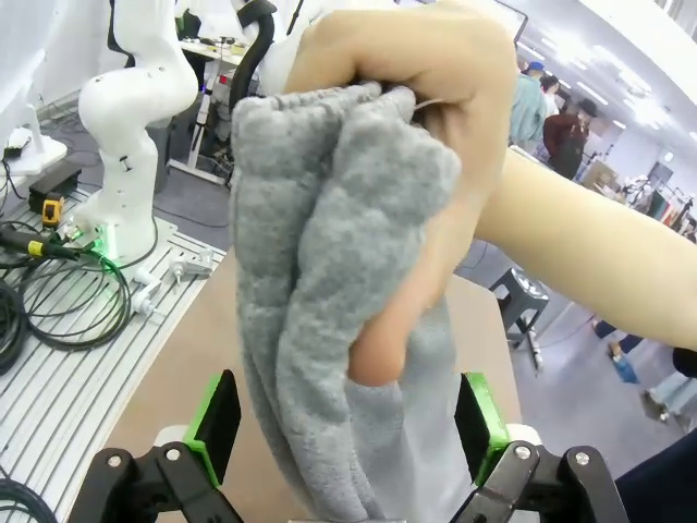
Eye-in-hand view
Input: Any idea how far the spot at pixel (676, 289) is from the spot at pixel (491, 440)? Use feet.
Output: 0.7
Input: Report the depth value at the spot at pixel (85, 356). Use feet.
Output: 1.8
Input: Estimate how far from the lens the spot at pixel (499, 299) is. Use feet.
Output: 8.1
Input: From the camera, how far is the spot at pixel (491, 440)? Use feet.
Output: 0.3
